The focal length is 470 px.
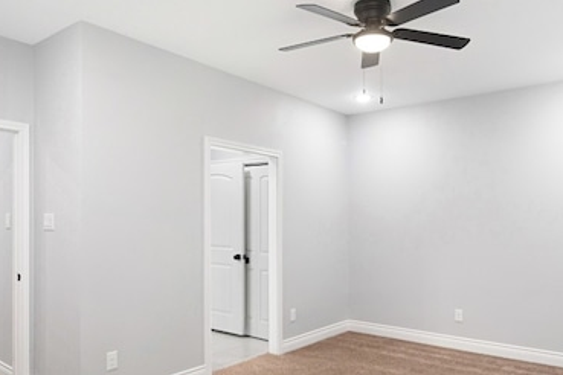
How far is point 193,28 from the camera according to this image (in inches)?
135

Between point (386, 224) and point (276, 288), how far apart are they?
1.54 m

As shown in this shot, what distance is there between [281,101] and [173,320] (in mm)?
2441

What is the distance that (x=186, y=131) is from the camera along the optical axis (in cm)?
396

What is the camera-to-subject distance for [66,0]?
10.00 ft

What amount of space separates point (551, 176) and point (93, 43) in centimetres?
400

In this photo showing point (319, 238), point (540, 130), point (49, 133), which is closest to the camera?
point (49, 133)

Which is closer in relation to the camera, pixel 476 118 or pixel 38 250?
pixel 38 250

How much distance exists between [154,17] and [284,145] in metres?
2.00

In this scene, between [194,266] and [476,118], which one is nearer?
[194,266]

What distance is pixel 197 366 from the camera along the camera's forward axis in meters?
3.87

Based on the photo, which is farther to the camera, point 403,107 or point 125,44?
point 403,107

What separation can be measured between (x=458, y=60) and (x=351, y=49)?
3.02 ft

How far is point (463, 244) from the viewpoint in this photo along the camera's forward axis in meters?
4.83

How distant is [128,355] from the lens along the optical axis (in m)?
3.43

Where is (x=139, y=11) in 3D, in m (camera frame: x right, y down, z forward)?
(-0.89, -1.10, 3.18)

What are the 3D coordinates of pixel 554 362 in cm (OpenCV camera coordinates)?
(254, 163, 415)

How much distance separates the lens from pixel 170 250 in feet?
12.3

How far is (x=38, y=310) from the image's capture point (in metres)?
3.56

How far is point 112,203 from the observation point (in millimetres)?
3425

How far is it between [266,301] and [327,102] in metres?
2.31

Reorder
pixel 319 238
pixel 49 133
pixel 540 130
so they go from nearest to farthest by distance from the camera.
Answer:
1. pixel 49 133
2. pixel 540 130
3. pixel 319 238

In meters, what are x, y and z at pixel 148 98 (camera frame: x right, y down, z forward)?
(-0.99, -0.66, 3.72)
